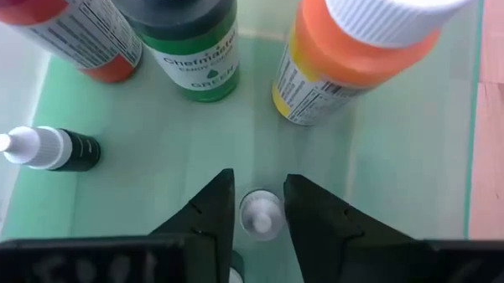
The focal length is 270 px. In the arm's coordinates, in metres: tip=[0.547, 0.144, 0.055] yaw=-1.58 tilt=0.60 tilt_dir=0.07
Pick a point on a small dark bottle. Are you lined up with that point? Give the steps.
Small dark bottle: pixel (51, 149)
Spot straight below the gripper: (261, 185)
Gap right in the picture: about -0.083 m
Gap up in the picture: about 0.012 m
Picture right, in the arm's axes = (cos(yaw), sin(yaw)) = (cos(-1.58), sin(-1.58)) = (-0.009, -1.000)
Picture up, in the arm's axes = (-sin(yaw), cos(yaw)) = (1.000, -0.009)
Move = gap right * picture right + gap up * picture up = -0.083 * (-0.009, -1.000) + 0.012 * (1.000, -0.009) = (0.013, 0.083) m
Goal = tip + move = (0.547, 0.144) + (0.013, 0.083) = (0.560, 0.227) m
Distance to move = sqrt(0.013^2 + 0.083^2) = 0.084 m
Lined up (within 0.02 m)? 0.084 >= 0.02, so no
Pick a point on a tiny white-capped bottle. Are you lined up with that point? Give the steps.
Tiny white-capped bottle: pixel (260, 212)
Spot straight below the gripper: (261, 185)
Gap right in the picture: about -0.002 m
Gap up in the picture: about -0.011 m
Picture right, in the arm's axes = (cos(yaw), sin(yaw)) = (cos(-1.58), sin(-1.58)) = (-0.009, -1.000)
Picture up, in the arm's axes = (-sin(yaw), cos(yaw)) = (1.000, -0.009)
Move = gap right * picture right + gap up * picture up = -0.002 * (-0.009, -1.000) + (-0.011) * (1.000, -0.009) = (-0.011, 0.002) m
Goal = tip + move = (0.547, 0.144) + (-0.011, 0.002) = (0.536, 0.146) m
Distance to move = sqrt((-0.011)^2 + 0.002^2) = 0.011 m
Lined up (within 0.02 m)? 0.011 < 0.02, so yes
